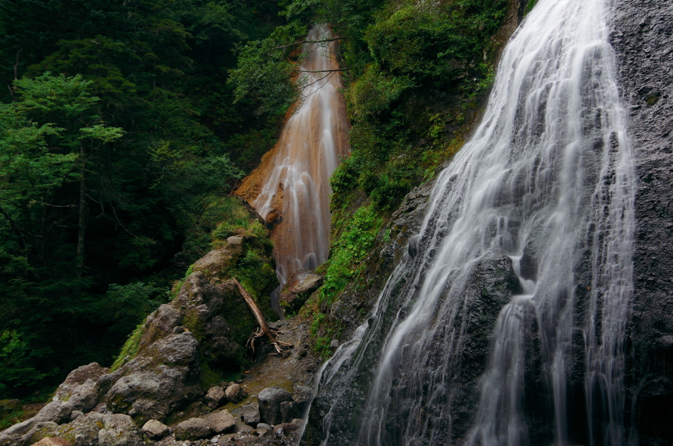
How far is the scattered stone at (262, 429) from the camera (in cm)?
610.9
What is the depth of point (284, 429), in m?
6.152
